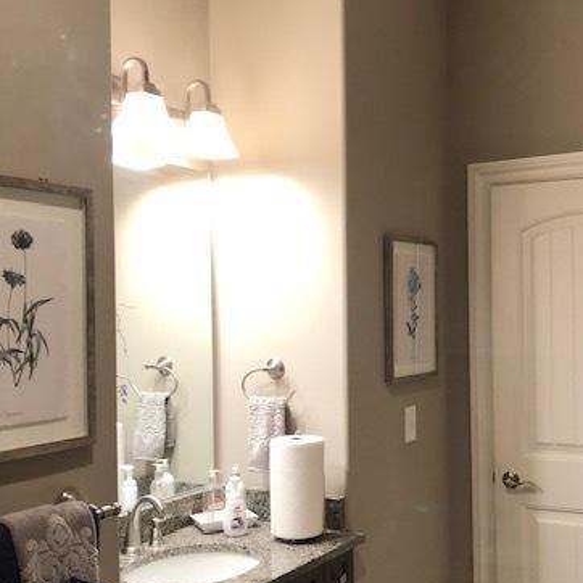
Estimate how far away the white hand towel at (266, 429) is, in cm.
263.7
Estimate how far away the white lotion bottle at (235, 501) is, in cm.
253.3
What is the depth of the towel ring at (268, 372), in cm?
268.2
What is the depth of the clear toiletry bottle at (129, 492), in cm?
246.5
